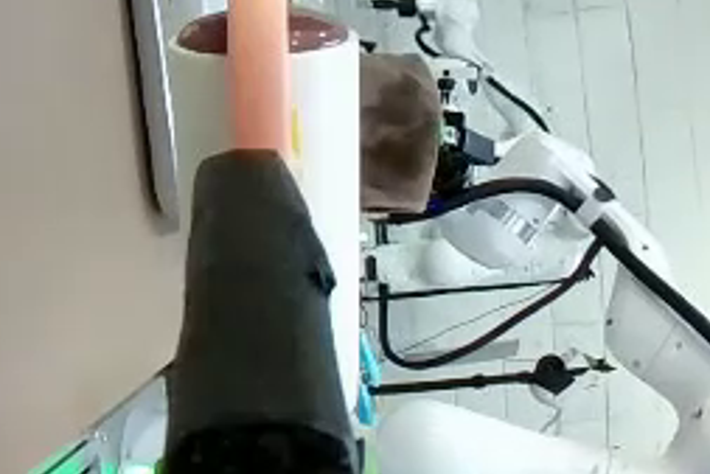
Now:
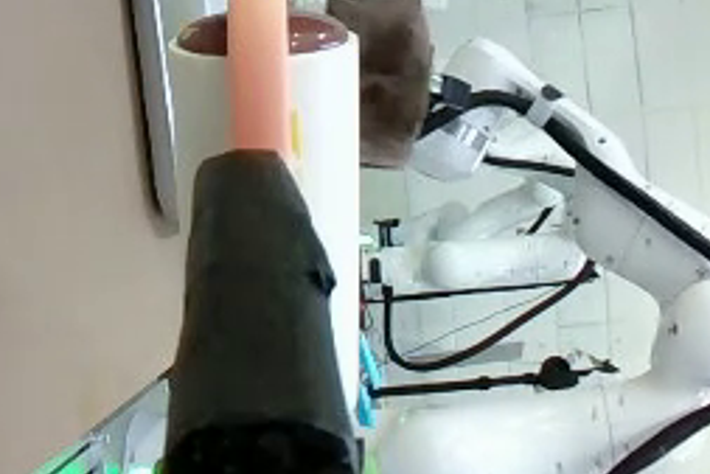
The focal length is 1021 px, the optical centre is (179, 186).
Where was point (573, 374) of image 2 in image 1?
[568, 373]
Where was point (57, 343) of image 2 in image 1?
[55, 341]
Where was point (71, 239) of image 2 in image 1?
[69, 237]
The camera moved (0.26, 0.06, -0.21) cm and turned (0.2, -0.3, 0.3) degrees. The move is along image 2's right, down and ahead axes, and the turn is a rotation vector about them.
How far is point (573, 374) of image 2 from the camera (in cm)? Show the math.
In image 1: (568, 373)
Lens distortion: too large to triangulate
Estimated depth: about 246.9 cm
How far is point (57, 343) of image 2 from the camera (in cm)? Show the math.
In image 1: (55, 341)
Lens distortion: small
Without the rotation = (55, 341) rotated by (-0.2, 0.3, -0.3) degrees = (61, 345)
Shift in x = 61 - 57 = 4 px, too small to triangulate
Estimated depth: about 66.4 cm
